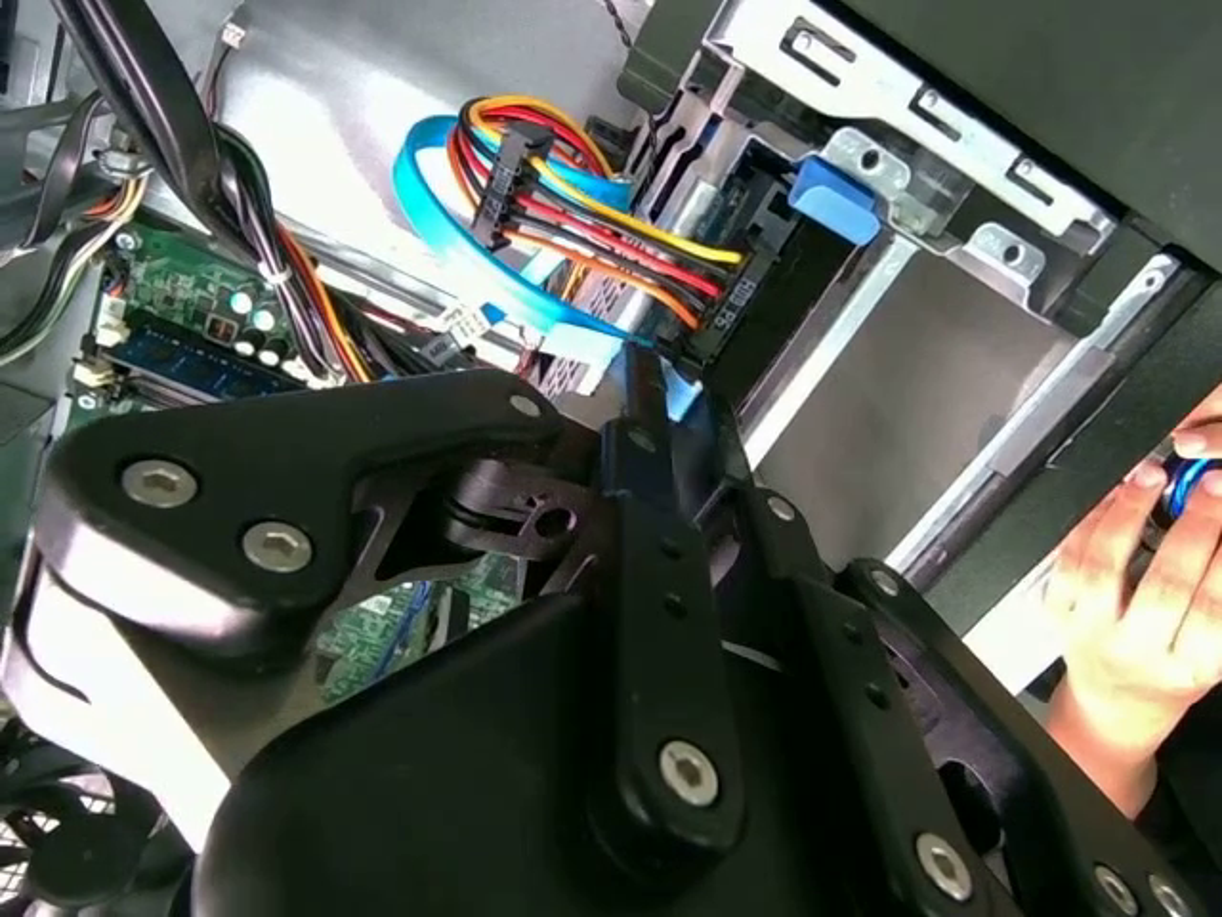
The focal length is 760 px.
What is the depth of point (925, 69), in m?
0.118
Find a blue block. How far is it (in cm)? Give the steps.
Position in the image: (825, 195)
Edges: (796, 177), (880, 227)
Span in pixels = √((880 - 796)² + (227 - 177)²) = 98 px
Physical span ≈ 1.8 cm
Depth = focal length × physical span / span in pixels = 760 × 1.8 / 98 = 14.0 cm
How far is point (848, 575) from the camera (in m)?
0.118
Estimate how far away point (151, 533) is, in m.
0.063
